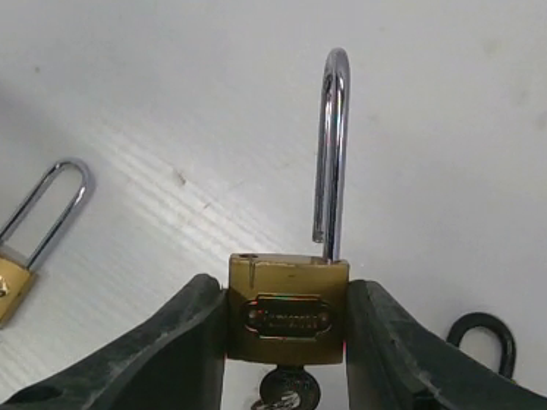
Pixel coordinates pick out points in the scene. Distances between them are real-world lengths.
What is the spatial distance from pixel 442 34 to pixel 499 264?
12.1cm

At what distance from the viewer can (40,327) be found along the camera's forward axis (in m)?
0.258

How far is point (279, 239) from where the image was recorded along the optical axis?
26.8 centimetres

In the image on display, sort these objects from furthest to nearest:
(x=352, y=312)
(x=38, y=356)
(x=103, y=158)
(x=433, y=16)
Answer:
(x=433, y=16) > (x=103, y=158) > (x=38, y=356) > (x=352, y=312)

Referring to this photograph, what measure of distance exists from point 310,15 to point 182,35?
66 mm

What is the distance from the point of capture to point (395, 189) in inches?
10.82

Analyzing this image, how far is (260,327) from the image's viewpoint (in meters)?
0.139

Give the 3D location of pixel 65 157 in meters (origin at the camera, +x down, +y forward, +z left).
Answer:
(-0.022, 0.277, 0.099)

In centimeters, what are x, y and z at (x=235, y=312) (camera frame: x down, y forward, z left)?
(2.6, 13.9, 0.9)

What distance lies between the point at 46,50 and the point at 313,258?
20.9cm

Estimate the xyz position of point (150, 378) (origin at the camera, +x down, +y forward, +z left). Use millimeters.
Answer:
(25, 82, 17)

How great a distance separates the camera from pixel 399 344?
0.095 meters

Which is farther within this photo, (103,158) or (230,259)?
(103,158)

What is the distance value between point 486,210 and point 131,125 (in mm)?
176

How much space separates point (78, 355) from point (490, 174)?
21.0 centimetres

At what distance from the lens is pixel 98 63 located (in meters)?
0.289

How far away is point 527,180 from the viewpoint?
0.908 ft

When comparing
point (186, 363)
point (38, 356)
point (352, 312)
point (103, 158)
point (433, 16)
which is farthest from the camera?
point (433, 16)

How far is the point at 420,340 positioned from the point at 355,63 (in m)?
0.216

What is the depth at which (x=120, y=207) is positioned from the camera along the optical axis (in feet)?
0.890

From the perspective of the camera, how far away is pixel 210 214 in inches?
10.66

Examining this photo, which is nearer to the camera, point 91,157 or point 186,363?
point 186,363

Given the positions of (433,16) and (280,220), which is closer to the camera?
(280,220)
